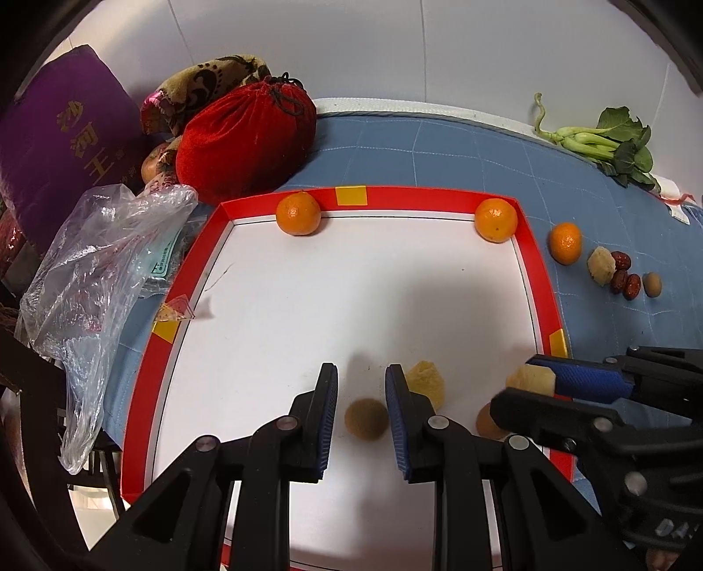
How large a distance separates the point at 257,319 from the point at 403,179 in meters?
0.18

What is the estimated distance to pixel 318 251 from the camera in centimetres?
20.3

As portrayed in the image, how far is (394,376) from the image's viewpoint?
0.11 meters

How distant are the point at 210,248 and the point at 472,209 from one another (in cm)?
22.5

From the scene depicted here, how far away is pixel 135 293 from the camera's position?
188mm

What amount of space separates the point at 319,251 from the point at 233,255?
79 millimetres

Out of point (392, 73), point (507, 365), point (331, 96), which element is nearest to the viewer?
point (507, 365)

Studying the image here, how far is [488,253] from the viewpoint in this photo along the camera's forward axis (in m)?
0.18

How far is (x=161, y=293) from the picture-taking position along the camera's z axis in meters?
0.20

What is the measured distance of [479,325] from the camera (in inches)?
6.22

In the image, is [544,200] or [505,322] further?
[544,200]

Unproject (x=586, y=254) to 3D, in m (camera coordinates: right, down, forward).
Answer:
(0.210, -0.044, 0.180)

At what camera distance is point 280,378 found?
155 millimetres

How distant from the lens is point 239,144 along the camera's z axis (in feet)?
0.67

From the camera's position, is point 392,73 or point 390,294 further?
point 392,73

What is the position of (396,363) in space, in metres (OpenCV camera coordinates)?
(0.022, 0.036, 0.153)

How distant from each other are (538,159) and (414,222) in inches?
8.02

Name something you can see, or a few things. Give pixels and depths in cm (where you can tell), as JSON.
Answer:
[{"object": "blue-covered table", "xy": [440, 149], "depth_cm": 24.8}, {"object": "orange-brown fruit", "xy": [486, 424], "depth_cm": 11.7}, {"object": "small brown fruit", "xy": [651, 285]}, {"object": "pale chunk", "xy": [424, 382], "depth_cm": 12.9}]
